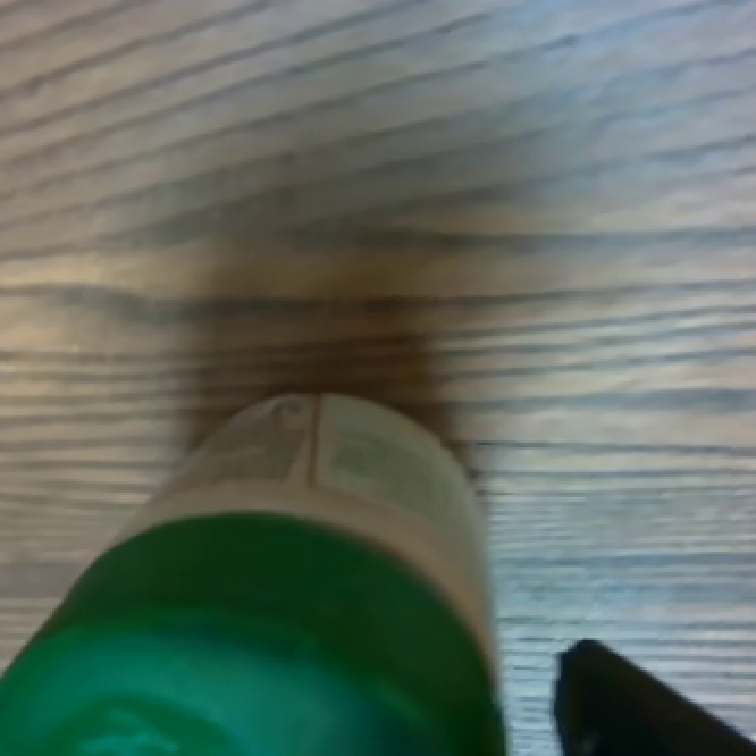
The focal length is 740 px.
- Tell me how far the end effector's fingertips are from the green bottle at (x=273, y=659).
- about 1.1 inches
